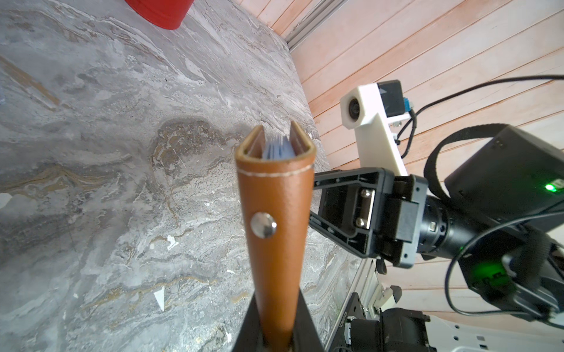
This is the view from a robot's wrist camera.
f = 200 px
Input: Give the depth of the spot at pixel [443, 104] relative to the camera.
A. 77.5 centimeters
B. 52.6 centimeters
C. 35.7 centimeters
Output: B
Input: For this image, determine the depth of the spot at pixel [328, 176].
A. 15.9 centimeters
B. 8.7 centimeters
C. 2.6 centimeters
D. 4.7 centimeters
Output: A
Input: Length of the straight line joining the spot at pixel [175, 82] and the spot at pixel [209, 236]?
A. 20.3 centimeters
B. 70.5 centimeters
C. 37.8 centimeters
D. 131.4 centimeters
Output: A
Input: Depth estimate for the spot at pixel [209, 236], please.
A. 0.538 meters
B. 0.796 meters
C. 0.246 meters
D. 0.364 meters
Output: C
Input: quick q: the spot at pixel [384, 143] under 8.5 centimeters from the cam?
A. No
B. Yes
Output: A
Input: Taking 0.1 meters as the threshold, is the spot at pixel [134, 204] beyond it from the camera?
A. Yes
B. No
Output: A
